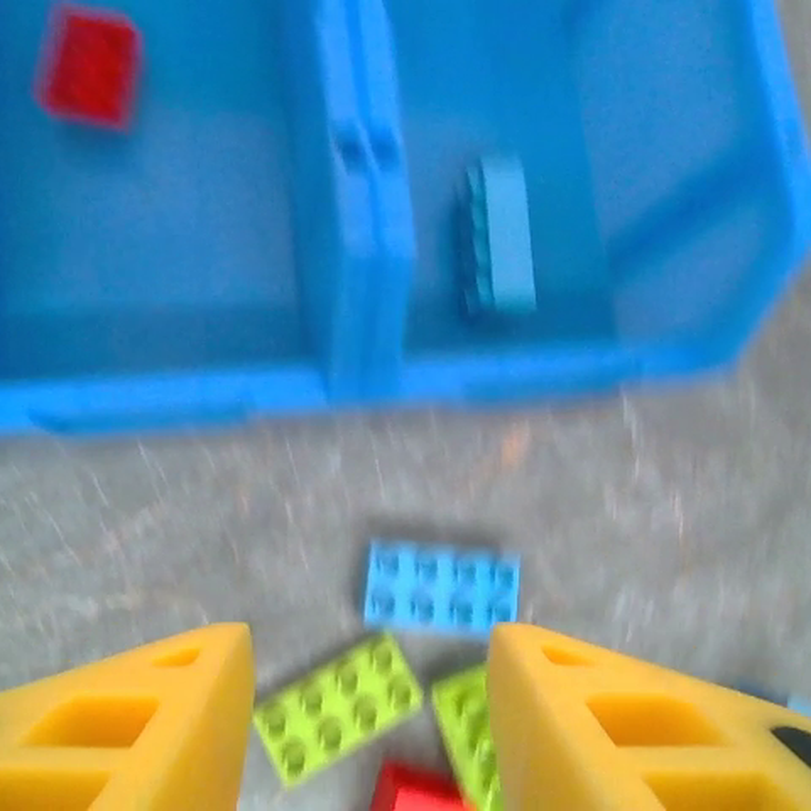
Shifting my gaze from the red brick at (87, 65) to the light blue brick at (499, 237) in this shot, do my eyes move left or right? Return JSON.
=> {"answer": "right"}
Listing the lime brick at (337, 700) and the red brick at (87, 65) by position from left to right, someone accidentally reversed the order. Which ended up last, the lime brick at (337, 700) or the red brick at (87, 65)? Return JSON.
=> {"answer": "the red brick"}
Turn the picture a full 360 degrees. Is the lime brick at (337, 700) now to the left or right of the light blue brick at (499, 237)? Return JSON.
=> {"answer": "left"}
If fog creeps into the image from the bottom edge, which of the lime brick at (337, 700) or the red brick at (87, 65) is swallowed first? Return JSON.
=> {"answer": "the lime brick"}
